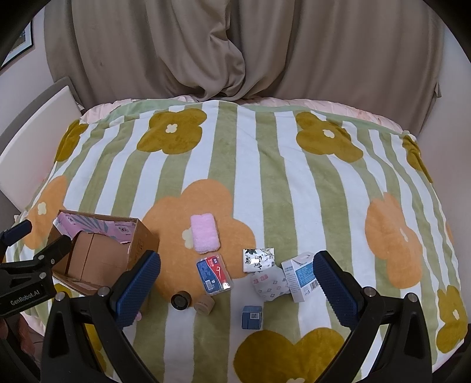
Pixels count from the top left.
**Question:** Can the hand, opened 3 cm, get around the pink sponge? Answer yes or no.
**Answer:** no

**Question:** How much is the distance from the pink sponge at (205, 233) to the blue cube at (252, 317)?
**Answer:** 19.6 cm

